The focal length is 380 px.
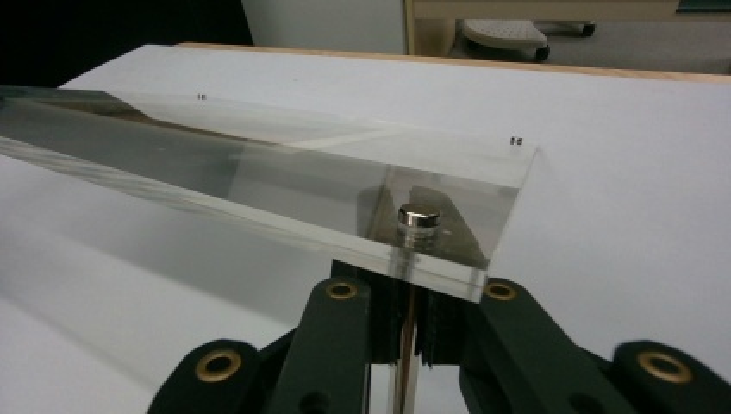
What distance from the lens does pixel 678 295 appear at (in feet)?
0.57

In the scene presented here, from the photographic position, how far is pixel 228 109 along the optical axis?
374mm

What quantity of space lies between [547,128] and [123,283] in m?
0.31

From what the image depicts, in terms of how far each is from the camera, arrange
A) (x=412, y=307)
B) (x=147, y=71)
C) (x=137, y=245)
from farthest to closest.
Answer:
(x=147, y=71)
(x=137, y=245)
(x=412, y=307)

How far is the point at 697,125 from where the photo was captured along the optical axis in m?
0.26

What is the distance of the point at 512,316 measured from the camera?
0.07 metres

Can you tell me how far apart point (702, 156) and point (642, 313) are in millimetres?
139

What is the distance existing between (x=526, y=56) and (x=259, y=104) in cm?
164.0

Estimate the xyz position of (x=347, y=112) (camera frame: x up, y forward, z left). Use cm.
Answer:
(8.5, 33.9, 1.6)

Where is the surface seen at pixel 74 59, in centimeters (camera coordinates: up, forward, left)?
(37.2, 93.9, 73.2)

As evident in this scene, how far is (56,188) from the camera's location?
0.31 metres

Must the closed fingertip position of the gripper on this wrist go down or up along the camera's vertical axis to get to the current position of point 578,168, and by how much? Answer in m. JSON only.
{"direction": "up", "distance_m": 0.032}

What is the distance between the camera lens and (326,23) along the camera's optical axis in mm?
1378

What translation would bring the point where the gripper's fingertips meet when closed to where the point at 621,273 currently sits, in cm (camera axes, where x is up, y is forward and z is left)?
(-2.7, 7.4, -12.0)

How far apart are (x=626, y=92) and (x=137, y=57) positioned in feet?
1.99

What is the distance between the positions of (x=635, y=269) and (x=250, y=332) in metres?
0.20

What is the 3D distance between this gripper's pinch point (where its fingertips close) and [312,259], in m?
0.12

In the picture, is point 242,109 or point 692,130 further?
point 242,109

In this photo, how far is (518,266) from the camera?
198 millimetres

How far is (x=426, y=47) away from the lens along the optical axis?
1.51 meters

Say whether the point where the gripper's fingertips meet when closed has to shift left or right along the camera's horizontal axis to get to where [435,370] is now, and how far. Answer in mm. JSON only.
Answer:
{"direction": "right", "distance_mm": 22}

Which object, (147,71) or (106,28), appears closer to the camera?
(147,71)

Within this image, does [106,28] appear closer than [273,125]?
No

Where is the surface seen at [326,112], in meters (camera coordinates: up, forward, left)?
(0.086, 0.344, 0.035)

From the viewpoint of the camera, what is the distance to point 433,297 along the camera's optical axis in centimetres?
7.6

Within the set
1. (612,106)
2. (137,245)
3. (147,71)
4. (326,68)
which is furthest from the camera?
(147,71)
